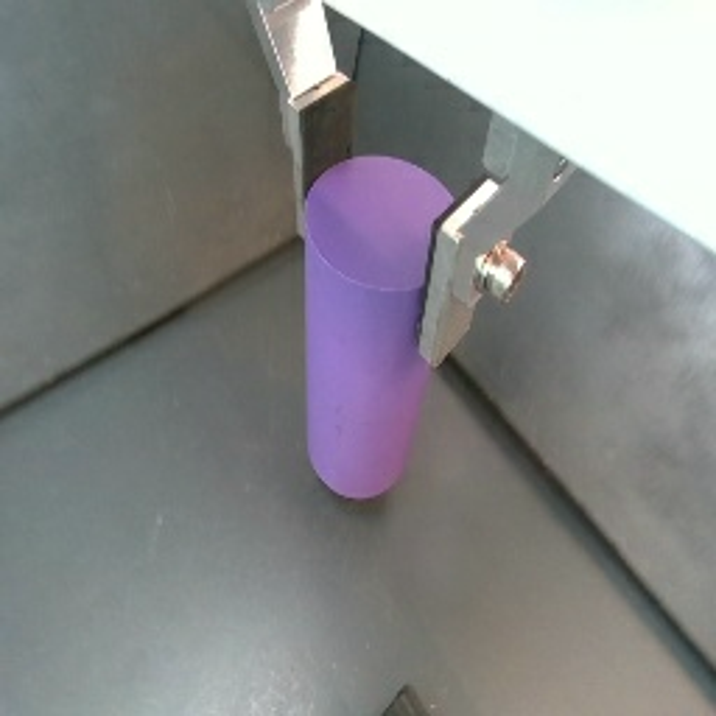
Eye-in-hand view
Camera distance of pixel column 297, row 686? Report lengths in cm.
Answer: 18.9 cm from the camera.
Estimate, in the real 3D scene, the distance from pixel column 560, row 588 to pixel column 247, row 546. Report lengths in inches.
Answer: 6.1 in
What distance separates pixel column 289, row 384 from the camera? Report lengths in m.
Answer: I'd estimate 0.260 m.
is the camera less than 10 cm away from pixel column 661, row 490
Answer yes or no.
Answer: no
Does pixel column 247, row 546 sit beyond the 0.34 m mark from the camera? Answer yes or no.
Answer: no
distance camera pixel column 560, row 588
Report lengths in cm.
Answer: About 21.5 cm from the camera.
